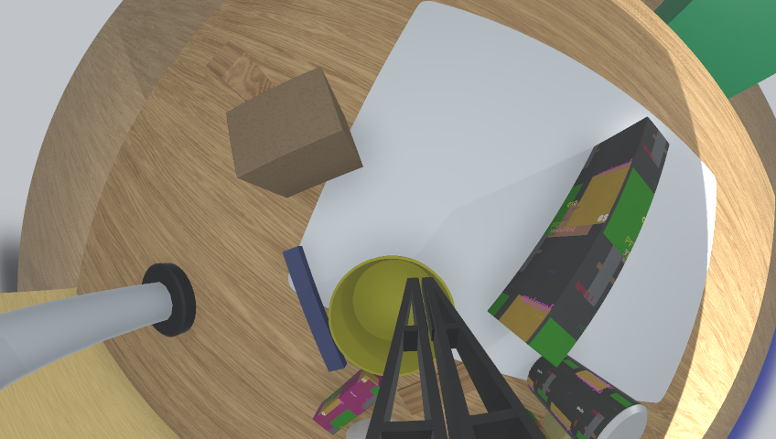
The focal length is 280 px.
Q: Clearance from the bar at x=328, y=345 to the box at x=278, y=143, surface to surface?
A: 2 in
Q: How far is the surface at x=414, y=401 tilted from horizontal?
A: 0°
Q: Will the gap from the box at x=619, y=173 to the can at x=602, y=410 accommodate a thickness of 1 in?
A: yes
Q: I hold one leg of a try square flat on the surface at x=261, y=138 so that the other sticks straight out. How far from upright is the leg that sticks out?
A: 0°
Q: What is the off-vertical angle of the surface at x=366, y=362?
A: 2°
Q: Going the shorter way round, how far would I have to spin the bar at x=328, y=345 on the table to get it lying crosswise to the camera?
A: 70°
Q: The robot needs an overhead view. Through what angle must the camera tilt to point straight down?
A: 6°
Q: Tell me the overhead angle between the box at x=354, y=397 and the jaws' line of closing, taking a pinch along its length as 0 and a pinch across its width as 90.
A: 46°
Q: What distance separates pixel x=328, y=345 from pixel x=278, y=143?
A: 7 in
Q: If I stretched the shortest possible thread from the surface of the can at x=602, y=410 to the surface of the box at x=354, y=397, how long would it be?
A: 6 in
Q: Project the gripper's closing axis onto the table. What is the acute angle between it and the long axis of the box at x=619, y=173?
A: 49°
